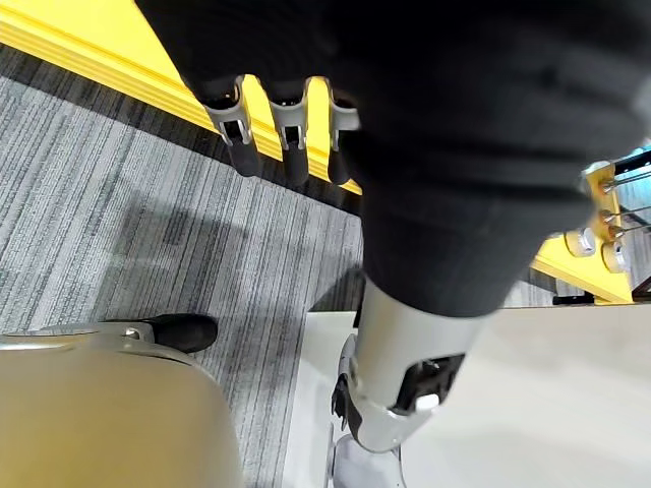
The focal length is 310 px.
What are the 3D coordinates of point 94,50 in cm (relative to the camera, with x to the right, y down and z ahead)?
(-30.9, -25.7, 38.6)

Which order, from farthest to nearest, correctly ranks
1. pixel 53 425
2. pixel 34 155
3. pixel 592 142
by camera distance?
pixel 34 155, pixel 53 425, pixel 592 142

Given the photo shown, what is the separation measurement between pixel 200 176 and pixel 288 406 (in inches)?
19.37

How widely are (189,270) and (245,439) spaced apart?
0.326 meters

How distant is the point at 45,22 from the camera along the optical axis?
363 mm

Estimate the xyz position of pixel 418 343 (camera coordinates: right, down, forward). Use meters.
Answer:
(0.024, 0.026, 0.088)

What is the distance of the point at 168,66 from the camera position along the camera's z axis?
0.423 meters

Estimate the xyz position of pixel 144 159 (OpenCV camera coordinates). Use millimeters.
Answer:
(-363, -177, 580)

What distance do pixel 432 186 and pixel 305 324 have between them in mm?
629

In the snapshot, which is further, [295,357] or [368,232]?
[295,357]

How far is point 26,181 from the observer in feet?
1.596

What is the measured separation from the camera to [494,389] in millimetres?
265

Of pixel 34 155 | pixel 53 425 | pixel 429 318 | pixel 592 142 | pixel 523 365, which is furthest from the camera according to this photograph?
pixel 34 155

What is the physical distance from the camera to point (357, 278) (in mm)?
737

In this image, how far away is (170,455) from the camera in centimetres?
12.9

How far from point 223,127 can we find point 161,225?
51.2cm

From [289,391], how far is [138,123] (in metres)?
0.597

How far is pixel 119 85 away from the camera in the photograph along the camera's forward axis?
1.409 feet

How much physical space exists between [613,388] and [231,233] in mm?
598

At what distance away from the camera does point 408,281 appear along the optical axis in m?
0.073

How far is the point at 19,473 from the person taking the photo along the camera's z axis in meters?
0.093

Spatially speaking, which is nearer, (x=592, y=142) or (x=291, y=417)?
(x=592, y=142)

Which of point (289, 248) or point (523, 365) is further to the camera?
point (289, 248)
